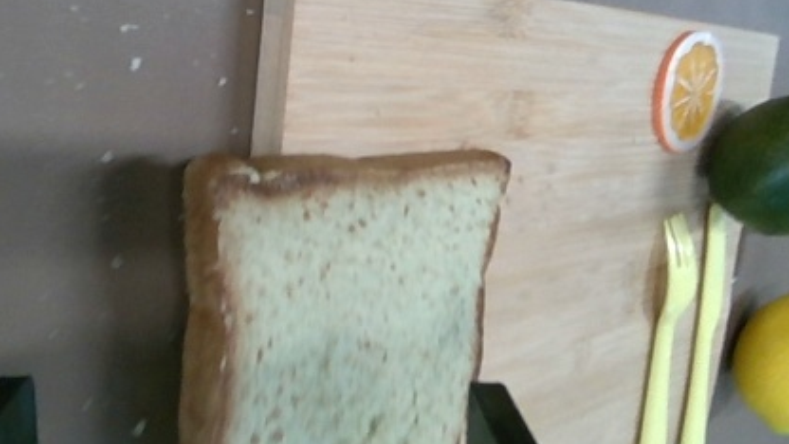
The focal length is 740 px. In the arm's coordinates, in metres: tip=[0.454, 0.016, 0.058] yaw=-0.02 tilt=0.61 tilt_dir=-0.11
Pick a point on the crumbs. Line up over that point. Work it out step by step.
Crumbs: at (135, 65)
Going straight down, the gripper lands at: (138, 303)
Gap right in the picture ≈ 0.001 m
Gap up in the picture ≈ 0.071 m
Picture right, in the arm's axes = (cos(yaw), sin(yaw)) = (cos(-0.02), sin(-0.02)) = (1.000, -0.020)
Picture up, in the arm's axes = (-sin(yaw), cos(yaw)) = (0.020, 1.000)
Move = gap right × picture right + gap up × picture up = 0.001 × (1.000, -0.020) + 0.071 × (0.020, 1.000) = (0.002, 0.071) m
New position = tip + move = (0.454, 0.016) + (0.002, 0.071) = (0.456, 0.087) m
Length of the move = √(0.002² + 0.071²) = 0.071 m
Lined up already (within 0.02 m)? 0.071 ≥ 0.02, so no
